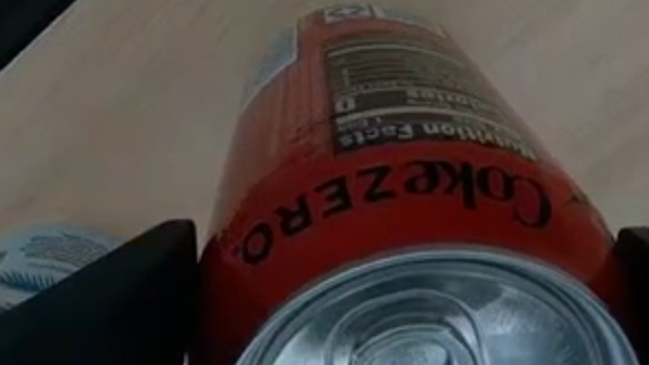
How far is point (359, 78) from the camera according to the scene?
0.118 meters

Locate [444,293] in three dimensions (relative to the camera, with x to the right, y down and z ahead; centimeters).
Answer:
(1.4, 1.3, 8.6)

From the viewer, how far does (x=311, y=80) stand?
0.125 meters

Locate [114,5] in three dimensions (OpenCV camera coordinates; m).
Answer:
(-0.053, -0.045, 0.183)

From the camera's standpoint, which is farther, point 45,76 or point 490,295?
point 45,76

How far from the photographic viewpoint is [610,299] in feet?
0.286

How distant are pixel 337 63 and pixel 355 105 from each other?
0.91 inches

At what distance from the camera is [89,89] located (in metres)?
0.192

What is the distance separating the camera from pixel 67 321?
0.236 ft

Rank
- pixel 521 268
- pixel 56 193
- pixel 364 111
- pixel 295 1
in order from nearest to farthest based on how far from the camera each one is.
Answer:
1. pixel 521 268
2. pixel 364 111
3. pixel 295 1
4. pixel 56 193

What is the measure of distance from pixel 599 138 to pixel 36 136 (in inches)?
6.20

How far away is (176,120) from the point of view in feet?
0.645

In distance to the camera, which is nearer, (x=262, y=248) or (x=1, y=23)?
(x=262, y=248)

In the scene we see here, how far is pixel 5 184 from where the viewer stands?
20.4 centimetres

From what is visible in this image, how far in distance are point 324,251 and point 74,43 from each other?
12.8 centimetres

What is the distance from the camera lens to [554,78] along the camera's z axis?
0.195 m

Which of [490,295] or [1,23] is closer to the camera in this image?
[490,295]

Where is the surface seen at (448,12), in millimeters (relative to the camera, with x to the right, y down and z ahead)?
(33, -45, 186)

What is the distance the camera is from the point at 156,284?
85mm

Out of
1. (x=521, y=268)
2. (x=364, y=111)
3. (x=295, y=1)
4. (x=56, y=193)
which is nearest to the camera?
(x=521, y=268)

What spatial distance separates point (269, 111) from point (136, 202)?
95 mm

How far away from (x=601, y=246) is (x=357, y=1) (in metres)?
0.110

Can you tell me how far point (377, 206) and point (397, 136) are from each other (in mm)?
14
